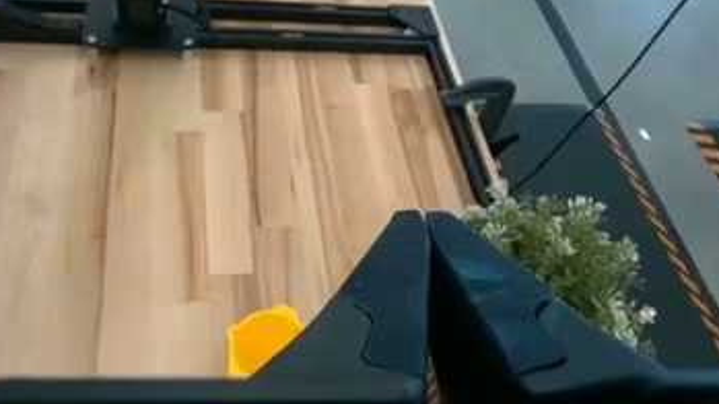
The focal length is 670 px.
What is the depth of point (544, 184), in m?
1.982
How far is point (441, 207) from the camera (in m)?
0.743
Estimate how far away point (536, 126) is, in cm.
213.8
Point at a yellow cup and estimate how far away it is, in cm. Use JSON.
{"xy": [268, 330], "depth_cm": 57.6}
